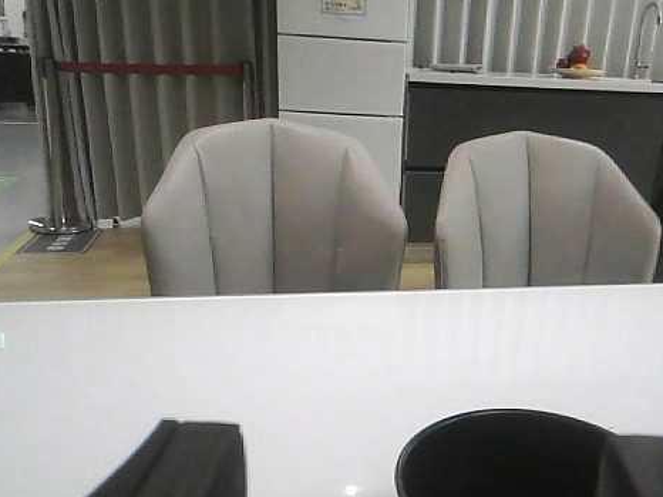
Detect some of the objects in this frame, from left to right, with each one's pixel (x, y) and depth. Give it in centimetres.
beige upholstered chair: [263, 205]; 136.8 cm
beige upholstered chair: [517, 208]; 144.9 cm

